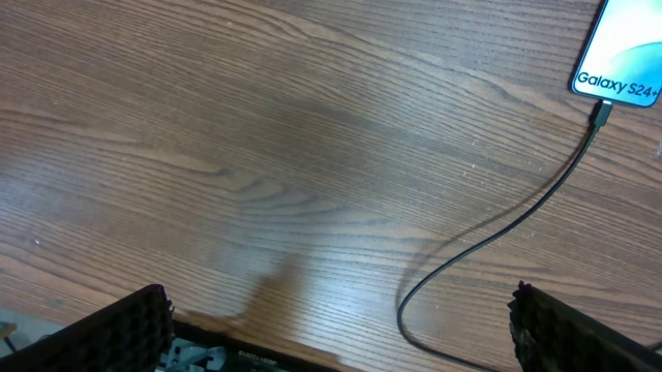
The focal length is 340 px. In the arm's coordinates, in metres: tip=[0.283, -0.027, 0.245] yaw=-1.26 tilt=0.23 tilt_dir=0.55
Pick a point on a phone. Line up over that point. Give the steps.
Phone: at (619, 70)
Spot straight below the gripper: (345, 161)
Offset right in the picture ~ 0.243 m
Offset up in the picture ~ 0.089 m
Picture right, in the arm's axes = (cos(yaw), sin(yaw)) = (cos(-1.26), sin(-1.26)) = (0.306, -0.952)
Picture up, in the arm's axes = (-sin(yaw), cos(yaw)) = (0.952, 0.306)
Move = offset right * picture right + offset up * picture up = 0.243 * (0.306, -0.952) + 0.089 * (0.952, 0.306) = (0.159, -0.204) m
Target = tip + move = (0.283, -0.027) + (0.159, -0.204) = (0.442, -0.231) m
Distance to move = sqrt(0.159**2 + (-0.204)**2) = 0.259 m
Lined up before the move (within 0.02 m)? 0.259 >= 0.02, so no
